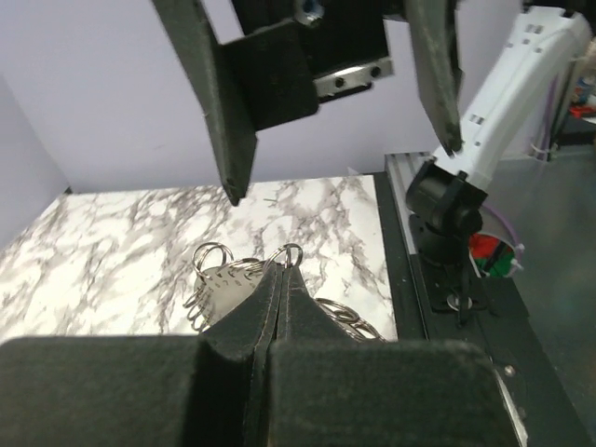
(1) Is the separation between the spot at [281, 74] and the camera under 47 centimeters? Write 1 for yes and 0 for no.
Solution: 1
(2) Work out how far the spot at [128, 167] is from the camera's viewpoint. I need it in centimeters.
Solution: The camera is 82.5 centimeters from the spot at [128, 167].
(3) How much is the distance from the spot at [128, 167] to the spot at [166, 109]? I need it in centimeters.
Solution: Just about 18.2 centimeters.
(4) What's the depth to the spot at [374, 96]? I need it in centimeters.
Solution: About 69.3 centimeters from the camera.
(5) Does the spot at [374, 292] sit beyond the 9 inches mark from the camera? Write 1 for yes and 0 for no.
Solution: 1
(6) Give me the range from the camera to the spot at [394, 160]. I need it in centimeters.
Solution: Close to 76.9 centimeters.
